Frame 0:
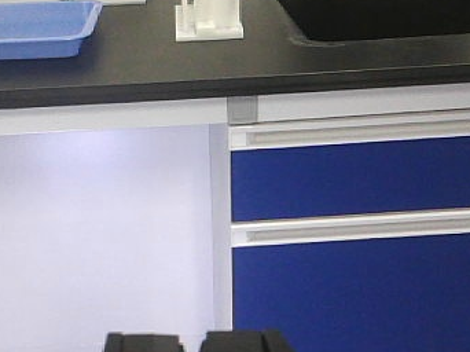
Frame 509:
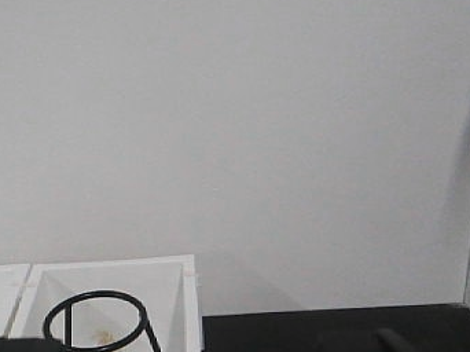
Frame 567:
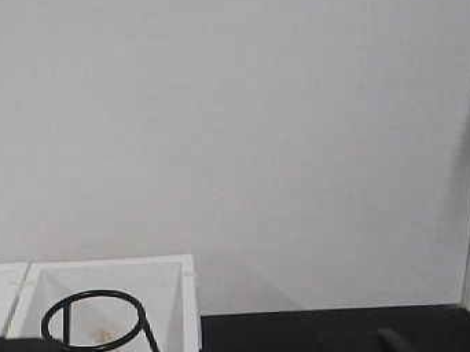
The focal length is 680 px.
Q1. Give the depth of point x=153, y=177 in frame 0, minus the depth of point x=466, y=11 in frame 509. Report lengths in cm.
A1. 64.6 cm

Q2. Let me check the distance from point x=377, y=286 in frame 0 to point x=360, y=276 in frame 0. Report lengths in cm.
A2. 3.1 cm

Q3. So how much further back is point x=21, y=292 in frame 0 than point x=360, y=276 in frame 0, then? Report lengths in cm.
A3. 37.4 cm

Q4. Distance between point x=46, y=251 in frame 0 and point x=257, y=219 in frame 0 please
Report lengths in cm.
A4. 57.2 cm

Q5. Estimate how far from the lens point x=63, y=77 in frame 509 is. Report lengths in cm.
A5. 63.5 cm

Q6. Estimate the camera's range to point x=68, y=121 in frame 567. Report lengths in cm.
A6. 65.1 cm

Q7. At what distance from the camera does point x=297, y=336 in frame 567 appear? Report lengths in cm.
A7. 71.1 cm

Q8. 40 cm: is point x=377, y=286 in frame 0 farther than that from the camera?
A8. yes

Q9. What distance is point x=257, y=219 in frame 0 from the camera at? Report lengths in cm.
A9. 93.2 cm

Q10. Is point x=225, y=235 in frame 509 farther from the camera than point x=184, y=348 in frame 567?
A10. yes

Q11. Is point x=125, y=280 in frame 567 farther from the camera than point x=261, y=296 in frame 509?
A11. no

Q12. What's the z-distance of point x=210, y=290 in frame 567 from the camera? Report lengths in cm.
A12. 73.7 cm

